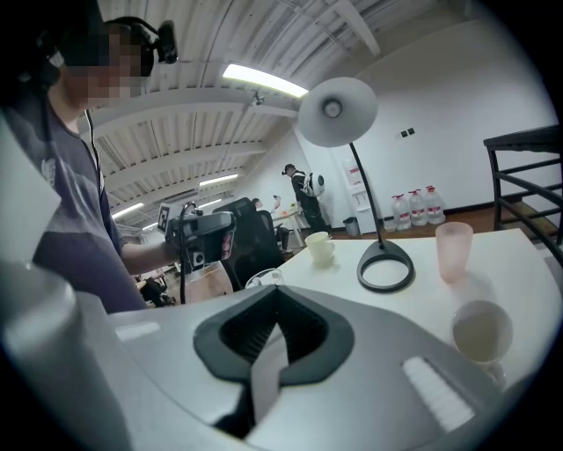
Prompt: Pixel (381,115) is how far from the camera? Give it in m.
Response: 1.436 m

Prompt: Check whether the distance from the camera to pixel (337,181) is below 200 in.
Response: yes

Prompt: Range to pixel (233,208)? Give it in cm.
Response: 92.0 cm

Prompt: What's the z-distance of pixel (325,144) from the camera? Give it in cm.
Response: 23.7 cm

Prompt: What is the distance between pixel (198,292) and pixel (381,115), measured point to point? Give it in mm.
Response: 4452 mm

